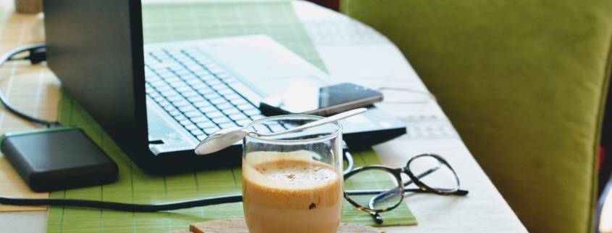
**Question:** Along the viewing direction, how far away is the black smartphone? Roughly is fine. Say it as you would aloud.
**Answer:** One thousand two hundred fifty-four millimetres

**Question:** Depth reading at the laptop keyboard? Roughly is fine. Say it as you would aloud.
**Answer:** One thousand two hundred ninety-three millimetres

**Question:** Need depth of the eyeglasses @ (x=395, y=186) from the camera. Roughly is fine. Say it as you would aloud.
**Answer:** One thousand one hundred forty-eight millimetres

